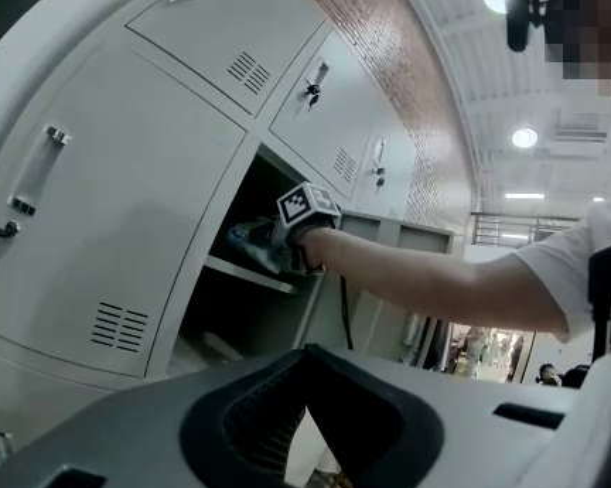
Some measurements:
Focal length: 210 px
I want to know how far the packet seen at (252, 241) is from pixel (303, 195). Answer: Roughly 15.6 centimetres.
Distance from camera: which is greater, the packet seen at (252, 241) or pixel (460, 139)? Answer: That's pixel (460, 139).
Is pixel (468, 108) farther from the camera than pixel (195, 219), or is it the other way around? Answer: It would be pixel (468, 108).
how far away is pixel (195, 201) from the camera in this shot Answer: Somewhere near 28.6 centimetres.
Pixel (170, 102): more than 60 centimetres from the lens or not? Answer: no
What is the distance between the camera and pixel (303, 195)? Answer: Roughly 34.7 centimetres from the viewpoint.
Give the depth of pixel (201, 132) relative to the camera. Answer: Estimated at 27.8 centimetres.
